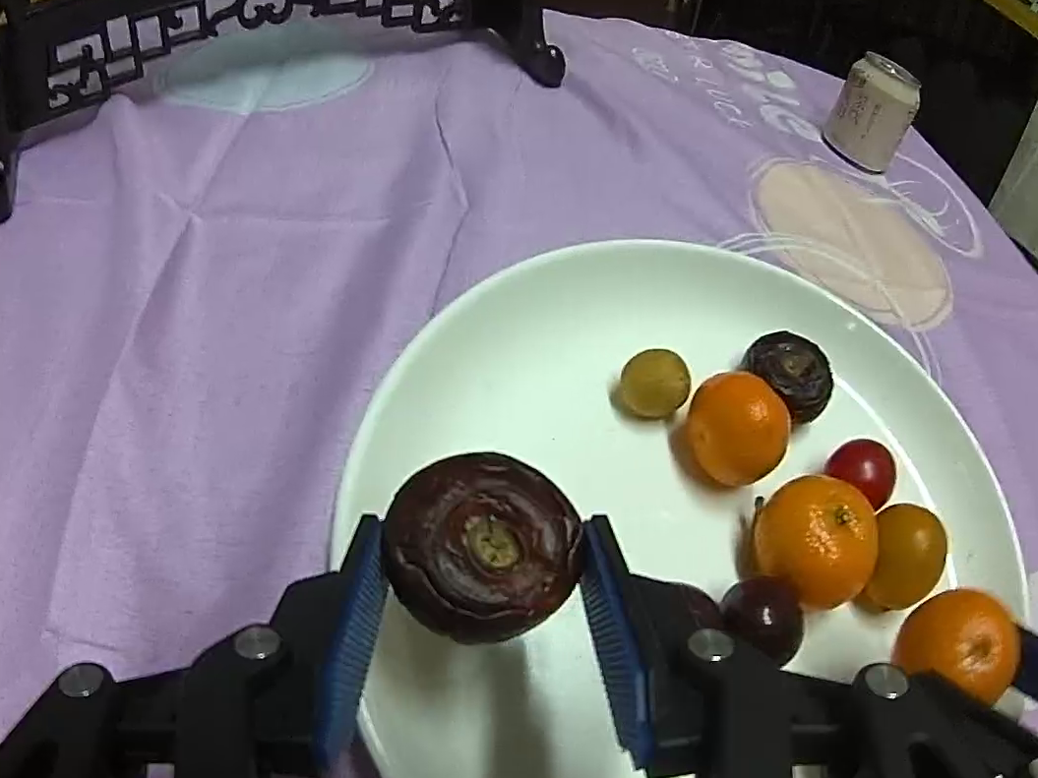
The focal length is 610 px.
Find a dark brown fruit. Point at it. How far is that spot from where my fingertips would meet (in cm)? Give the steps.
Where the fingertips would meet: pixel (480, 533), depth ≈ 13.1 cm
Dark brown fruit: pixel (483, 548), depth ≈ 11.0 cm
Forward = object depth - fingertip depth = 11.0 - 13.1 = -2.1 cm
Right of the fingertips ≈ 0.1 cm
Down from the fingertips ≈ -0.2 cm
Total distance = √(forward² + right² + down²) = √((-2.1)² + 0.1² + (-0.2)²) = 2.1 cm
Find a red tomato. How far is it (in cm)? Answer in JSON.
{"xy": [861, 463], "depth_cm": 18.2}
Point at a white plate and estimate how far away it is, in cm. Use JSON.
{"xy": [494, 748], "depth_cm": 13.7}
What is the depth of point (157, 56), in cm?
30.9
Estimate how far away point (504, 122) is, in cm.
34.9
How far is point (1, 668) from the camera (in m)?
0.128
